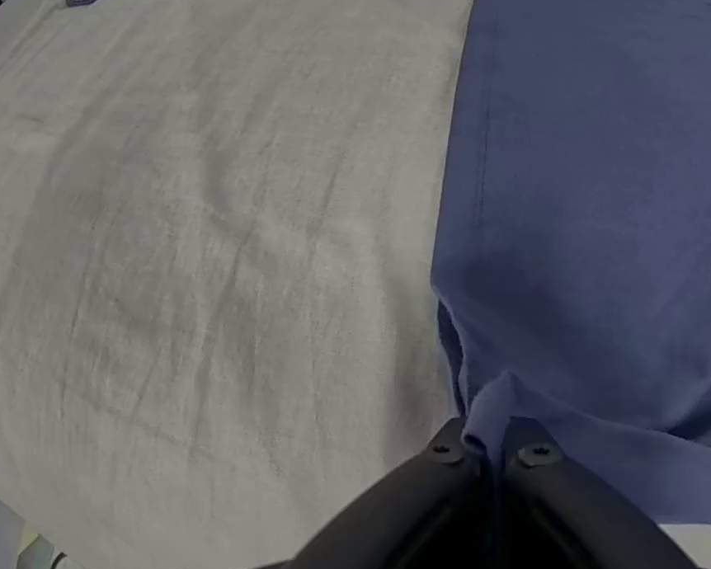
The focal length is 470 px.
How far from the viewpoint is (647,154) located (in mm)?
198

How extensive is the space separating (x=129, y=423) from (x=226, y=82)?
22.0 cm

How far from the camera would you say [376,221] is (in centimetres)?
21.9

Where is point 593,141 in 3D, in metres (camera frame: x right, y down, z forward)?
(0.121, -0.074, 0.210)

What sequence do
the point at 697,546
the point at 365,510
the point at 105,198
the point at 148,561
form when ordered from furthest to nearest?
the point at 105,198 → the point at 148,561 → the point at 697,546 → the point at 365,510

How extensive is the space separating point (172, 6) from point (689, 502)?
523 mm

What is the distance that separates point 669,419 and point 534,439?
0.307ft

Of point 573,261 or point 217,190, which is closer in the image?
point 573,261

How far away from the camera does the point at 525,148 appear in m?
0.219

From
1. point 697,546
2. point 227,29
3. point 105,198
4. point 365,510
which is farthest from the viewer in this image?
point 227,29

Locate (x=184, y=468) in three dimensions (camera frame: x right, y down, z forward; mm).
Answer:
(-75, 77, 184)

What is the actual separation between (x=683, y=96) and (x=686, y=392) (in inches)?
7.36

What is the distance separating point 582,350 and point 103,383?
0.709 ft

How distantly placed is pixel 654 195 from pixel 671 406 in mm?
104

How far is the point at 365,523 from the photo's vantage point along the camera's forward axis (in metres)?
0.074

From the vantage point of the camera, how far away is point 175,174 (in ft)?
0.863

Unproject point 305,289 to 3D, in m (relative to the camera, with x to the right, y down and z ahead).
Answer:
(-0.022, 0.003, 0.210)

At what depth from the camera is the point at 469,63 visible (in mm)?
259

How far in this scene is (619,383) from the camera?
0.155 meters

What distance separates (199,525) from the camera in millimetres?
172

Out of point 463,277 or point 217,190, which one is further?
point 217,190

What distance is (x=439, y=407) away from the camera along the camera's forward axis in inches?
6.84

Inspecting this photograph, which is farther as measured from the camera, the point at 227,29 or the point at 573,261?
the point at 227,29
